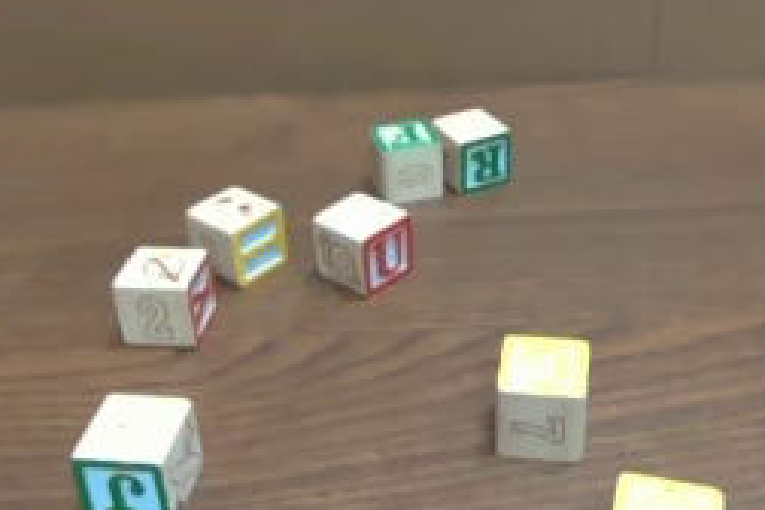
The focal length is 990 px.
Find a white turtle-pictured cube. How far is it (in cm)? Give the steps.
Position in the image: (138, 450)
Endpoints: (74, 462), (201, 462)
Apparent size = 201 − 74 = 127 px
Real size ≈ 4.0 cm
Distance = focal length × real size ÷ apparent size = 990 × 4.0 ÷ 127 = 31.2 cm
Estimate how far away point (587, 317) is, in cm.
40.9
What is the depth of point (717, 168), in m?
0.520
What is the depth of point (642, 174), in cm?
51.8
